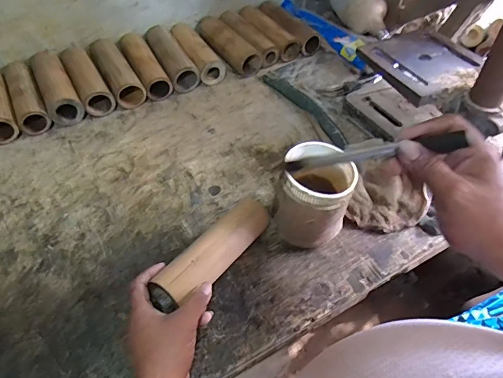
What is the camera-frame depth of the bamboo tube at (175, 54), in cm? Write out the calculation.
Edges: (154, 26), (192, 90)
Real size across the view ≈ 15.5 cm
Size in the image = sqrt((192 - 154)^2 + (90 - 26)^2) = 74 px
Focal length ≈ 390 px
Distance = focal length * real size / size in the image = 390 * 15.5 / 74 = 81.7 cm
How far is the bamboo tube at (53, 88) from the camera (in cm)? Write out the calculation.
Edges: (36, 53), (74, 124)
Real size across the view ≈ 15.1 cm
Size in the image = sqrt((74 - 36)^2 + (124 - 53)^2) = 81 px
Distance = focal length * real size / size in the image = 390 * 15.1 / 81 = 72.7 cm
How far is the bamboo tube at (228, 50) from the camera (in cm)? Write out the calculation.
Edges: (202, 18), (257, 71)
Real size across the view ≈ 16.7 cm
Size in the image = sqrt((257 - 202)^2 + (71 - 18)^2) = 76 px
Distance = focal length * real size / size in the image = 390 * 16.7 / 76 = 85.7 cm
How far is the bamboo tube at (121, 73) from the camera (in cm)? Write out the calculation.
Edges: (97, 40), (138, 106)
Real size across the view ≈ 15.5 cm
Size in the image = sqrt((138 - 97)^2 + (106 - 40)^2) = 78 px
Distance = focal length * real size / size in the image = 390 * 15.5 / 78 = 77.5 cm
